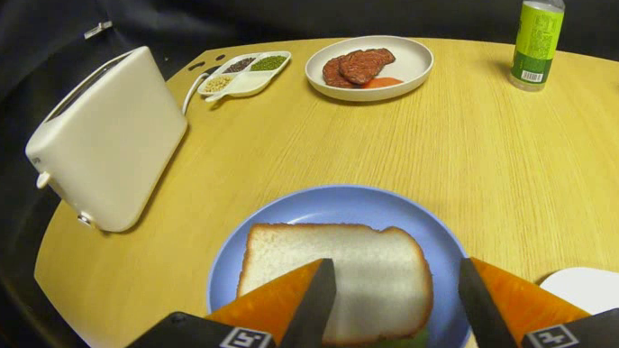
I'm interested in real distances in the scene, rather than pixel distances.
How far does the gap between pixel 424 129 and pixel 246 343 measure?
0.32 meters

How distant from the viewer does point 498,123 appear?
0.994ft

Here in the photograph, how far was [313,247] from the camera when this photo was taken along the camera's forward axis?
20.0 centimetres

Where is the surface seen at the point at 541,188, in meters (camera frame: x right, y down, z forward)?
(0.223, 0.022, 0.225)

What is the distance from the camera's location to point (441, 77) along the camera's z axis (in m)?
0.40

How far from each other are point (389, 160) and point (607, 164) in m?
0.27

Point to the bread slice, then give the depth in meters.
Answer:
[368,274], 0.178 meters

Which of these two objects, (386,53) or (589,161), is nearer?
(589,161)

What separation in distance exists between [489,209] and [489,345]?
0.19 meters

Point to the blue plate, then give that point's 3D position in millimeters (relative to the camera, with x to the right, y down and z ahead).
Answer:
(322,206), at (10, 32, 255)

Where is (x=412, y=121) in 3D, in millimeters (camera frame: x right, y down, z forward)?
(123, -74, 339)

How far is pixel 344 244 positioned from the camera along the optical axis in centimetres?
19.6

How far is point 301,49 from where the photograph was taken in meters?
0.58

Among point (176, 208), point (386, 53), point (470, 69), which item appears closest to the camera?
point (176, 208)

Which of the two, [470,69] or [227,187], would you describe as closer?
[227,187]

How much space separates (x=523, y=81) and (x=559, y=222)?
10.25 inches

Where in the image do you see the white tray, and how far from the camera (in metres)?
(610,288), 0.126 metres

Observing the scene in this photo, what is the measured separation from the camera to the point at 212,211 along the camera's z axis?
307 mm

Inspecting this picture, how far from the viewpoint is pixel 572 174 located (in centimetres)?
22.1

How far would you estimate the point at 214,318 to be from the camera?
0.10 m

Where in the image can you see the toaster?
(106, 144)
